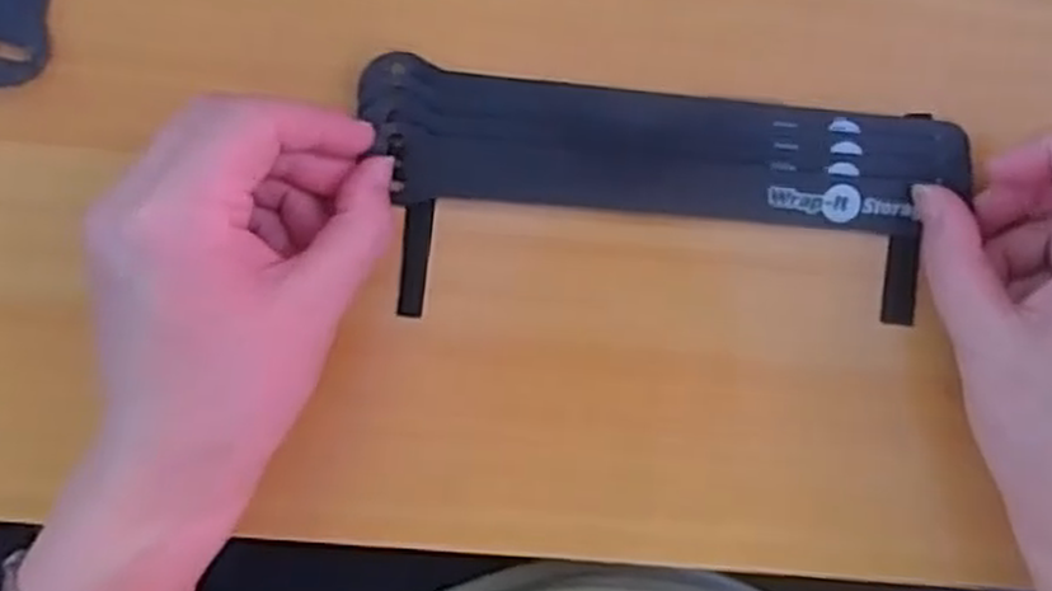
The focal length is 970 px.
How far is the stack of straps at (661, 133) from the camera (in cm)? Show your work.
Opposite edges: (359, 117), (971, 152)
Actual span ≈ 20.1 cm
Span in pixels = √((971 - 359)² + (152 - 117)²) = 613 px
Depth = focal length × actual span / span in pixels = 970 × 20.1 / 613 = 31.8 cm
